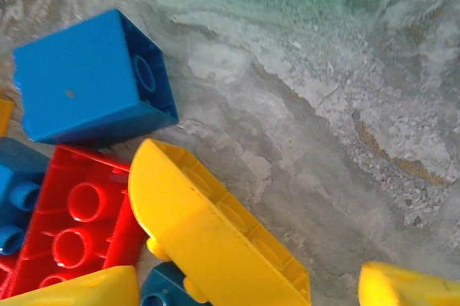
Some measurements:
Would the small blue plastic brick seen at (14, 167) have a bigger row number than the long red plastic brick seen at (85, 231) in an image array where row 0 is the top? No.
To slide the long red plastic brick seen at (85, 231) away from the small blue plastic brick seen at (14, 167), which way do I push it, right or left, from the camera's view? Right.
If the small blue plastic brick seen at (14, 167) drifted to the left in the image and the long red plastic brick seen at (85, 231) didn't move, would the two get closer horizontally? No.
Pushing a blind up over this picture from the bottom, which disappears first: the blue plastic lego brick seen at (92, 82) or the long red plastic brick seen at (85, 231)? The long red plastic brick.
